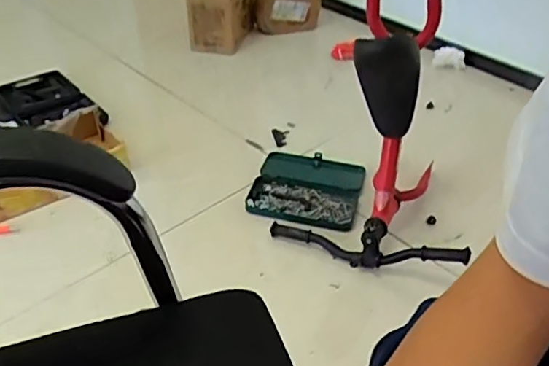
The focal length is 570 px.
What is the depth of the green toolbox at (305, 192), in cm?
134.8
